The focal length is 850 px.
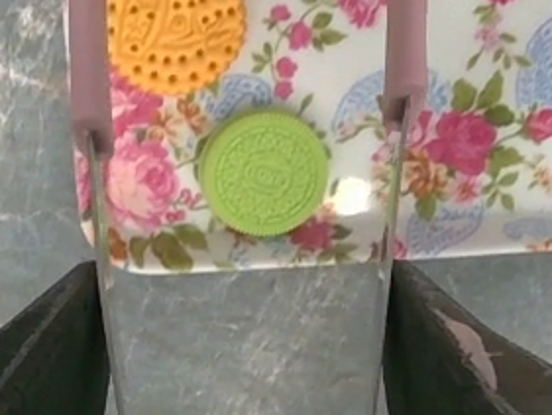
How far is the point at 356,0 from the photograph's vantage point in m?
0.286

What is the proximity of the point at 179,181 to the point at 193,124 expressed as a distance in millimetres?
21

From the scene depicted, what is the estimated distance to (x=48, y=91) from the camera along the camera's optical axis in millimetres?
284

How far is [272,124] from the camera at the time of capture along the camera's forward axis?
28.7 centimetres

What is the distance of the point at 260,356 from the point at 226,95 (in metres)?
0.101

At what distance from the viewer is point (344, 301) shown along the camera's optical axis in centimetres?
32.2

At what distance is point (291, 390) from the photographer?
330 millimetres

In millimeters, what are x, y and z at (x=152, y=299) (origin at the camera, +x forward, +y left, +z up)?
(311, 45, -33)

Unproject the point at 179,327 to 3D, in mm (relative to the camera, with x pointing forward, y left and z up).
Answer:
(316, 36, -44)

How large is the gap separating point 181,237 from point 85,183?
39 mm

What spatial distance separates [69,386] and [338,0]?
202 millimetres

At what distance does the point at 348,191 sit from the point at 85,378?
0.633 ft

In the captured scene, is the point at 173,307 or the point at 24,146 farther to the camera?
the point at 173,307

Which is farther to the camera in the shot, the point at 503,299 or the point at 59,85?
the point at 503,299

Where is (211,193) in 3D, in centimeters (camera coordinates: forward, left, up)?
(29.2, 2.3, 0.5)

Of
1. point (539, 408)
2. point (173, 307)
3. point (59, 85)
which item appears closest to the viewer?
point (539, 408)

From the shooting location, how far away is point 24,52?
27.9 centimetres

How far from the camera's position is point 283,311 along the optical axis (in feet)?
1.049

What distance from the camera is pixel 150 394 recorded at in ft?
1.054

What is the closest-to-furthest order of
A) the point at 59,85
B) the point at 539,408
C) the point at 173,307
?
the point at 539,408, the point at 59,85, the point at 173,307

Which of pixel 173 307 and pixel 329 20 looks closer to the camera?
pixel 329 20

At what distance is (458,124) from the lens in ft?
1.000

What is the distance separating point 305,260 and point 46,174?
0.309 feet
